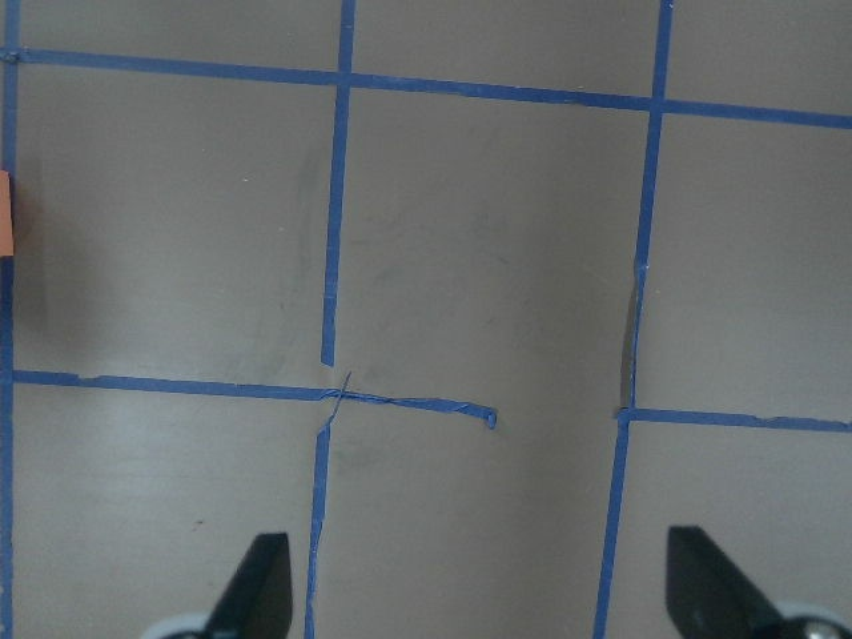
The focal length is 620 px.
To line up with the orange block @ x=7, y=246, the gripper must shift left.
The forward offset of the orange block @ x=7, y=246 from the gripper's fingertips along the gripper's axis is 30 centimeters.
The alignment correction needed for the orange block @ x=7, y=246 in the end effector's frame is 32 centimeters left and 8 centimeters up.
